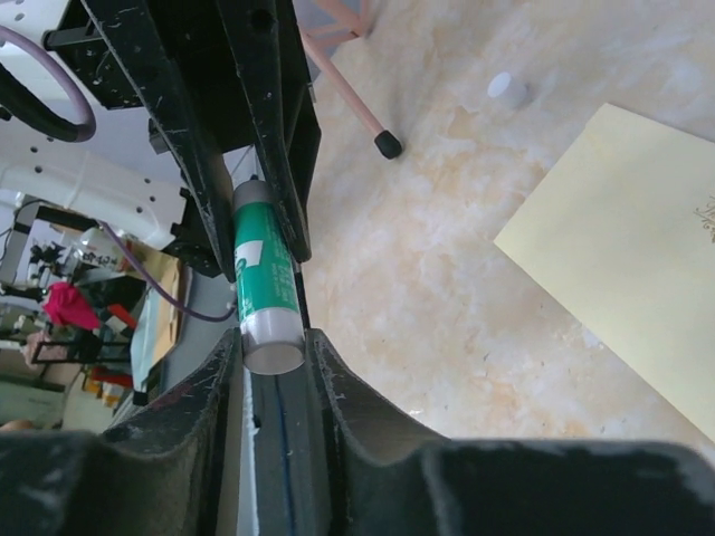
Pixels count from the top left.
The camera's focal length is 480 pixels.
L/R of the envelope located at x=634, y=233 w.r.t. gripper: right
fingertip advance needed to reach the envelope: 0.105 m
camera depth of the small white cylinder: 0.353 m
